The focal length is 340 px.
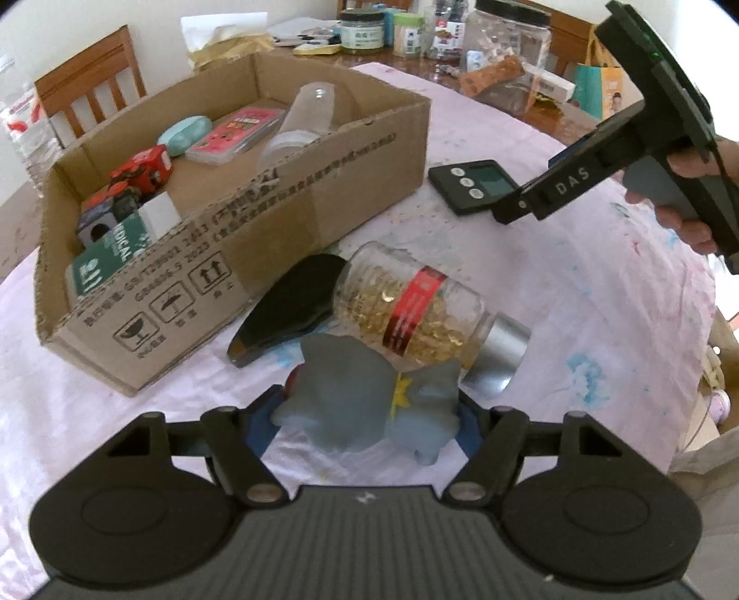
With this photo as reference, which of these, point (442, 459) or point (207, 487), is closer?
point (207, 487)

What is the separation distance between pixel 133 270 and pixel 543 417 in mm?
206

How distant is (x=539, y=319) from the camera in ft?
0.618

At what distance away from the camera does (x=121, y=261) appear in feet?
0.475

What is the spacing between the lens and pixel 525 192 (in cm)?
17.3

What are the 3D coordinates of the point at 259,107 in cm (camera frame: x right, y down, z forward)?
(-11.4, -22.0, 31.2)

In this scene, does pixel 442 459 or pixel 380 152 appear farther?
pixel 380 152

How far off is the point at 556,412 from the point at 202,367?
0.194 meters

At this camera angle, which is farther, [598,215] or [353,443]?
[598,215]

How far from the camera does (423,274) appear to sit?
15.2 centimetres

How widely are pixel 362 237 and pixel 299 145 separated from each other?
73 mm

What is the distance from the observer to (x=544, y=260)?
212 mm

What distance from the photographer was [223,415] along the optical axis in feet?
0.302

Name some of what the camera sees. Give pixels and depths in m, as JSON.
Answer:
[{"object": "black oval case", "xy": [290, 304], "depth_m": 0.182}, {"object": "cardboard box", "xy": [276, 216], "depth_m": 0.160}]

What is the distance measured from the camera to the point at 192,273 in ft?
0.471

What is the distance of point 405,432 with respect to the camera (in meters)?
0.122

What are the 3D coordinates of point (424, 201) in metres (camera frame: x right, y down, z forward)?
(0.043, -0.080, 0.240)

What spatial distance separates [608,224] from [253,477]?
12.17 inches
